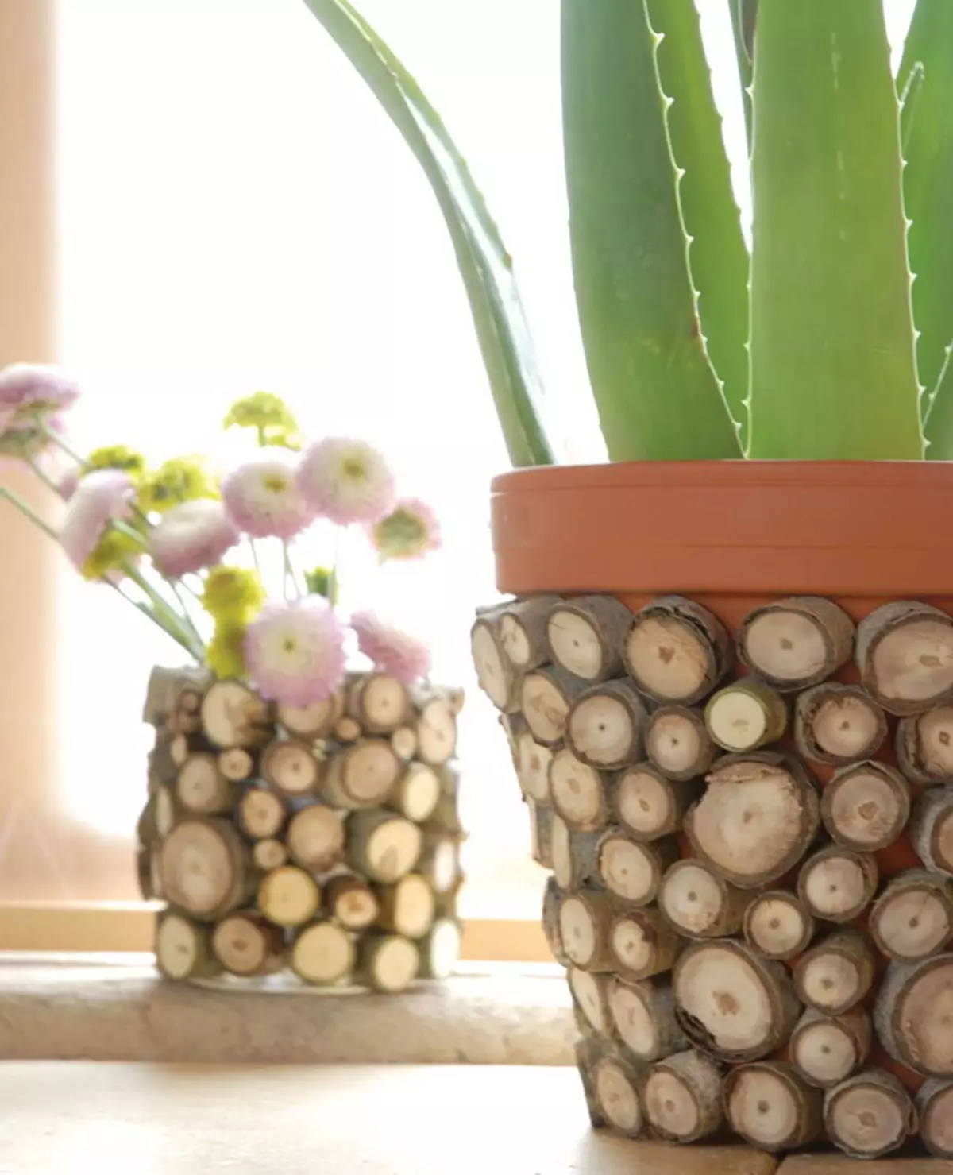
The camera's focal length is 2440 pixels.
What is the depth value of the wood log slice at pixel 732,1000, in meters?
0.590 m.
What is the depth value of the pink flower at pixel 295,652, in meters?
0.764 m.
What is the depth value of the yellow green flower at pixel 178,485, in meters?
0.824 m.
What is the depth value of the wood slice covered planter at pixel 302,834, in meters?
0.773 m.
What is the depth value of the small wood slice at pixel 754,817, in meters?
0.581 m.
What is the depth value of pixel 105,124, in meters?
0.964 m.
